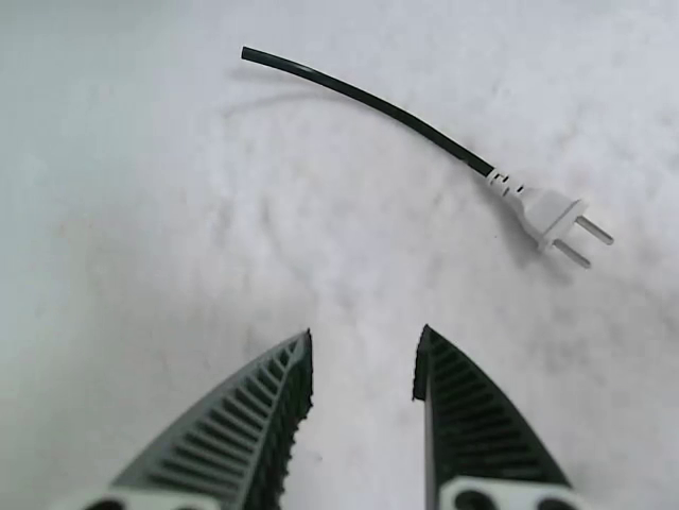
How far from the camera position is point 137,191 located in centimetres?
22.8

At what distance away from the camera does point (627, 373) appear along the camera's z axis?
174 millimetres

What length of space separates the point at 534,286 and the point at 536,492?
0.405 ft

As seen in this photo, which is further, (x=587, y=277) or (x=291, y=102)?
(x=291, y=102)

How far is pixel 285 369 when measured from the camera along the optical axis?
0.360 feet

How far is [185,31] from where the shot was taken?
0.254 meters

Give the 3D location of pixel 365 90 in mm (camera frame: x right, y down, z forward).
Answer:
(12, -78, 227)

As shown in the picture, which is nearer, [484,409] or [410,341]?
[484,409]

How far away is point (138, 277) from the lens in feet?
0.701

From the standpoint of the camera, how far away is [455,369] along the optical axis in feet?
0.364

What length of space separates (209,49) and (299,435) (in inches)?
7.61

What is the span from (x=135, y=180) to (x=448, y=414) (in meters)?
0.192

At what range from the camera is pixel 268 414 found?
9.5 centimetres

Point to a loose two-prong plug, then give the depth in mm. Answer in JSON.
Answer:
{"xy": [553, 216], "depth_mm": 185}

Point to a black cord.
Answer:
[361,97]

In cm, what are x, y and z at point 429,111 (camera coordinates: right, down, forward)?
(4.0, -6.6, 21.9)

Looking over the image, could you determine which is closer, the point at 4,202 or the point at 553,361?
the point at 553,361

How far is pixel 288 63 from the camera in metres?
0.228

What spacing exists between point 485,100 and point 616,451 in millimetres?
149
